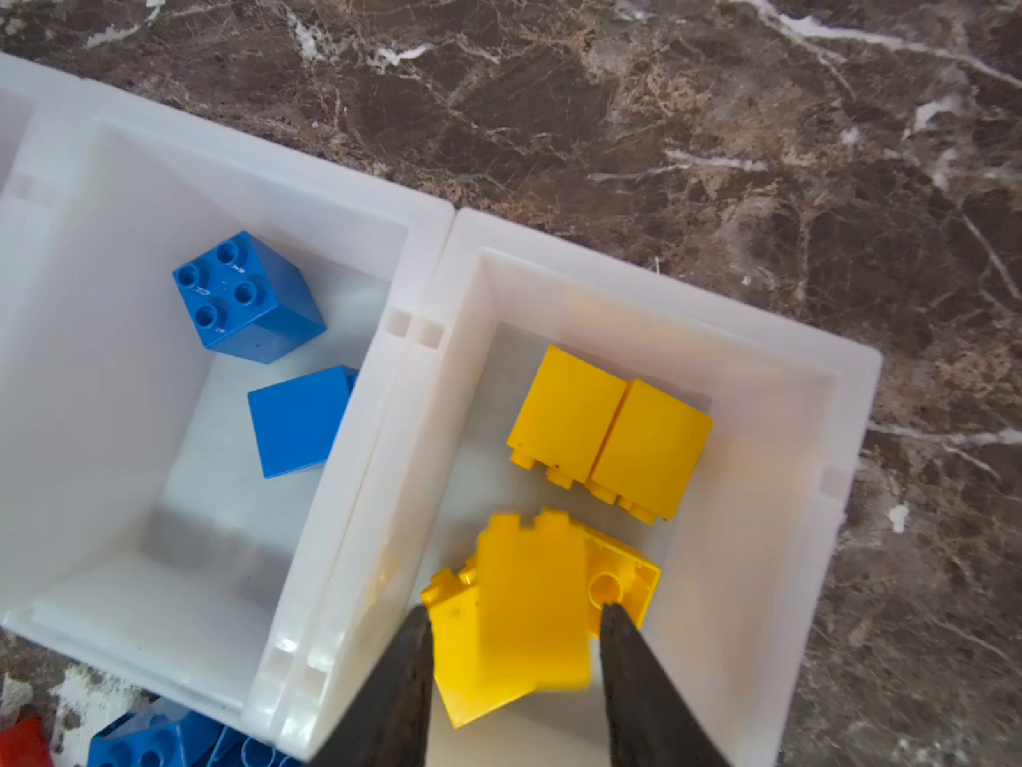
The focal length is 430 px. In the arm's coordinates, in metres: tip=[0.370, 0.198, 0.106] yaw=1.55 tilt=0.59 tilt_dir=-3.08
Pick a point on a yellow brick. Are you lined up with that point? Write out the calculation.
Yellow brick: pixel (531, 599)
Where the gripper would land: (515, 579)
Gap right in the image ~ 0.005 m
Gap up in the image ~ -0.005 m
Image right, in the arm's axes = (cos(yaw), sin(yaw)) = (cos(1.55), sin(1.55)) = (0.021, 1.000)
Image up, in the arm's axes = (-sin(yaw), cos(yaw)) = (-1.000, 0.021)
Move = gap right * image right + gap up * image up = 0.005 * (0.021, 1.000) + (-0.005) * (-1.000, 0.021) = (0.005, 0.005) m
New position = tip + move = (0.370, 0.198) + (0.005, 0.005) = (0.375, 0.203) m
Distance to move = sqrt(0.005**2 + 0.005**2) = 0.007 m
Lined up (within 0.02 m)? 0.007 < 0.02, so yes
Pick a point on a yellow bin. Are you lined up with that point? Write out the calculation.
Yellow bin: pixel (669, 289)
Where the gripper would land: (515, 579)
Gap right in the image ~ 0.042 m
Gap up in the image ~ 0.075 m
Image right, in the arm's axes = (cos(yaw), sin(yaw)) = (cos(1.55), sin(1.55)) = (0.021, 1.000)
Image up, in the arm's axes = (-sin(yaw), cos(yaw)) = (-1.000, 0.021)
Move = gap right * image right + gap up * image up = 0.042 * (0.021, 1.000) + 0.075 * (-1.000, 0.021) = (-0.074, 0.044) m
New position = tip + move = (0.370, 0.198) + (-0.074, 0.044) = (0.296, 0.242) m
Distance to move = sqrt((-0.074)**2 + 0.044**2) = 0.086 m
Lined up (within 0.02 m)? 0.086 >= 0.02, so no
